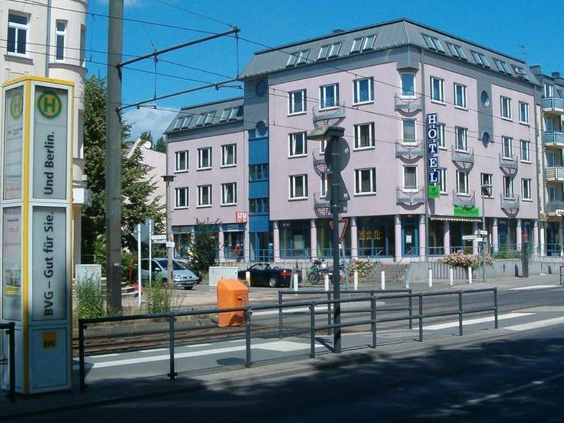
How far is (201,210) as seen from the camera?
61.5 metres

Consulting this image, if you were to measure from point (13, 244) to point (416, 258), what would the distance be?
127 feet

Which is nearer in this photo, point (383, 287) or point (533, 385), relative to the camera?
point (533, 385)

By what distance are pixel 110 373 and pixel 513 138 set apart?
159 feet

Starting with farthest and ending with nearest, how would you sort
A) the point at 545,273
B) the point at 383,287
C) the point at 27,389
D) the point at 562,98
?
the point at 562,98 > the point at 545,273 > the point at 383,287 > the point at 27,389

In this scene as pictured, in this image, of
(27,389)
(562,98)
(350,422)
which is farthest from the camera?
(562,98)

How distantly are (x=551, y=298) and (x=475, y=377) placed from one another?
1882cm

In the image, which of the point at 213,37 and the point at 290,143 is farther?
the point at 290,143

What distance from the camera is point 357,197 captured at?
4902 centimetres

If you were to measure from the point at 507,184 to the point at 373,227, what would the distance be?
487 inches

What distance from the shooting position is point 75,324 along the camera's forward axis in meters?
15.7

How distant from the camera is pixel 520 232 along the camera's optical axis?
183 feet

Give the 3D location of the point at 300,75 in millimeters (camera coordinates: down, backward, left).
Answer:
(-9299, -51749, -1263)

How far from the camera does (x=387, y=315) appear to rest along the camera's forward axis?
19.8 meters

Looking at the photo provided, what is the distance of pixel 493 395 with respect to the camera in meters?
9.31

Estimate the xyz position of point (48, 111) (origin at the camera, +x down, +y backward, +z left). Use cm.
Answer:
(-131, -1005, 304)

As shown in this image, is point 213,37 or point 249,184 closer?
point 213,37

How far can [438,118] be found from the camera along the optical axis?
47.8 metres

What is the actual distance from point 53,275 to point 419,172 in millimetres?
38774

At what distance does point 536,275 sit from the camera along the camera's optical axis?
48.1m

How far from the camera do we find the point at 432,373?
37.2ft

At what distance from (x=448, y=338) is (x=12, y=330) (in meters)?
8.89

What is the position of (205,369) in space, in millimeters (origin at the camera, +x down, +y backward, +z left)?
(2385, -11690, 1151)
